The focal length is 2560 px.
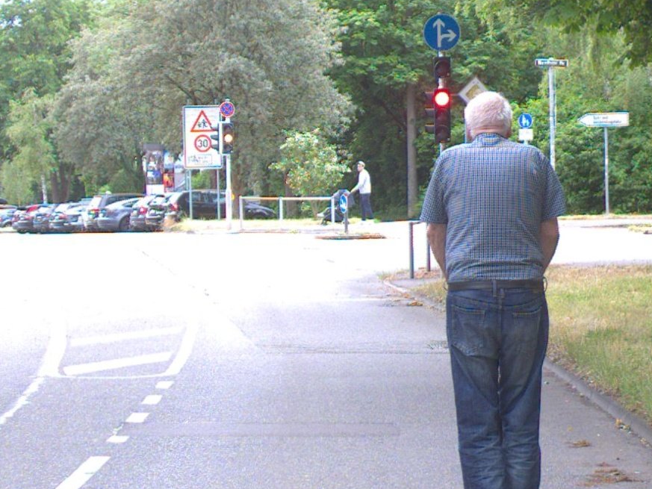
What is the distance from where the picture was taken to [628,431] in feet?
54.7

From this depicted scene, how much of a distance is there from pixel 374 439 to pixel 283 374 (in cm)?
559

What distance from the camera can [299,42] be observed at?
79928 millimetres

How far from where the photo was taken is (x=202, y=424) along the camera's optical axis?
56.1 ft

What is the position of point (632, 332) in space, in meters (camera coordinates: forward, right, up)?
(22.23, 2.66, -0.76)

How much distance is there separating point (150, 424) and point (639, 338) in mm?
5902

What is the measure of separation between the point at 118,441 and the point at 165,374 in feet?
18.8

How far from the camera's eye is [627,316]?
960 inches

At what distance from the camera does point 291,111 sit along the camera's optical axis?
7945 cm

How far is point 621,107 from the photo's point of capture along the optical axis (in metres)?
73.8

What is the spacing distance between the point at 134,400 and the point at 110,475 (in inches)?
197

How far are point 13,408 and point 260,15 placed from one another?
2427 inches

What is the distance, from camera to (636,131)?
7257cm

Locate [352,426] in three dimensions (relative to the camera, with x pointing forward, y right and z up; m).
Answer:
(16.96, 0.17, -1.20)

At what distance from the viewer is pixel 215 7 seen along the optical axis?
80.1 meters

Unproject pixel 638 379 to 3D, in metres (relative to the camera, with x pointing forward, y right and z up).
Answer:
(18.25, 2.24, -0.96)

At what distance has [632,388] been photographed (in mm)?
18356
